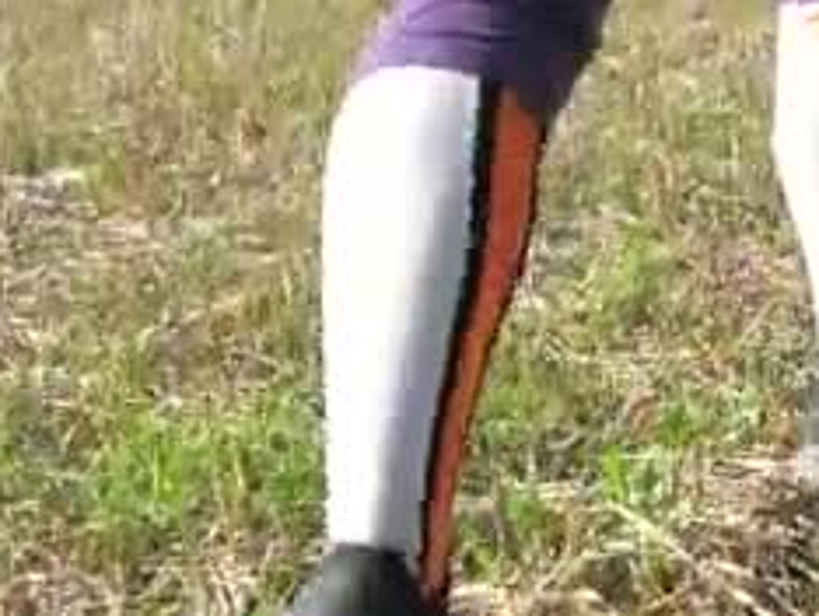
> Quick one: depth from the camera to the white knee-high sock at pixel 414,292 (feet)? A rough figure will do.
Approx. 7 feet
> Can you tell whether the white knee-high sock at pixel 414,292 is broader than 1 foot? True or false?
False
